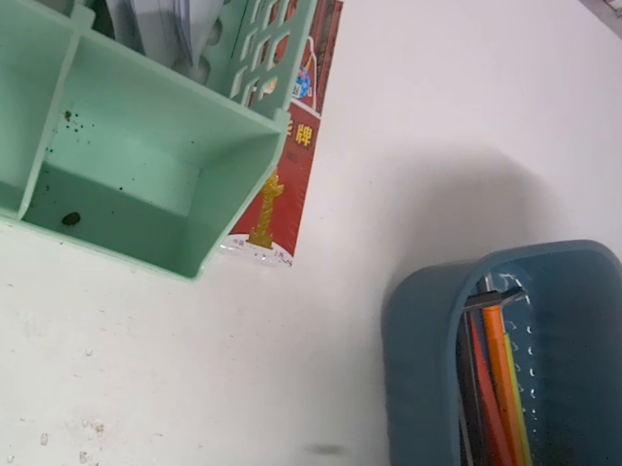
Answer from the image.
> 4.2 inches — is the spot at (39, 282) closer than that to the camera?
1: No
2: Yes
1
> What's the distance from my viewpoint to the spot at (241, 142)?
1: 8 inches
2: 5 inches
1
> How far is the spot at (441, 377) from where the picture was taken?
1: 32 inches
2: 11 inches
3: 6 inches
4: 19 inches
2
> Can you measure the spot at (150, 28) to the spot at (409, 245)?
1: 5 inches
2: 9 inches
2
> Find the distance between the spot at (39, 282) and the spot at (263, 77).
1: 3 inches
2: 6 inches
2
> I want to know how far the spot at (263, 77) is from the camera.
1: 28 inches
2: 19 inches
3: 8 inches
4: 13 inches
3
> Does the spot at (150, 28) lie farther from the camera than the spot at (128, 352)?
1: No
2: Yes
1
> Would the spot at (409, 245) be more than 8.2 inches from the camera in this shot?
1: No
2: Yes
2
